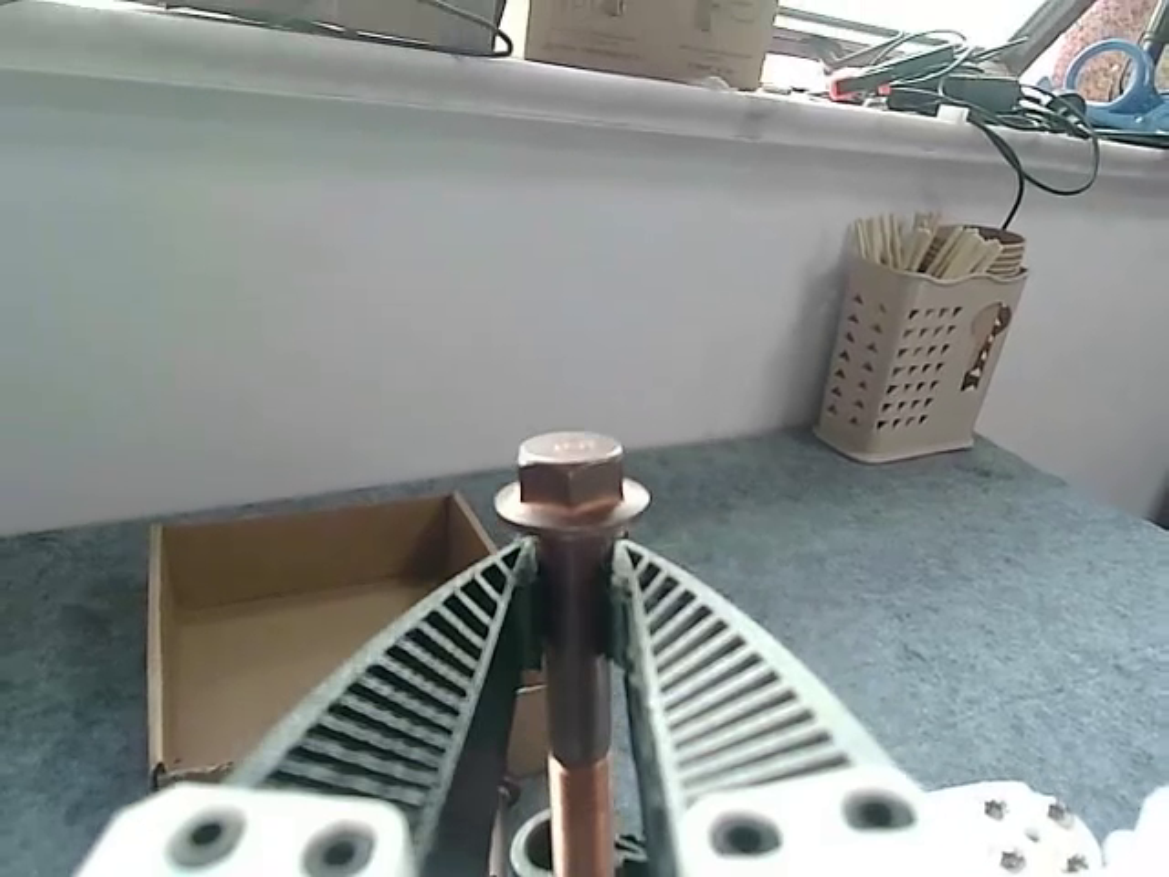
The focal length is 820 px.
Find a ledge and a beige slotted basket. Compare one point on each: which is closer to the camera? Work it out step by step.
Ledge: at (368, 83), depth ≈ 42.4 cm
Beige slotted basket: at (917, 337), depth ≈ 63.4 cm
Depths: 42.4 < 63.4
Answer: ledge
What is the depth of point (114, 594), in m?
0.419
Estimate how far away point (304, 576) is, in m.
0.427
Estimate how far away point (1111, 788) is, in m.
0.378
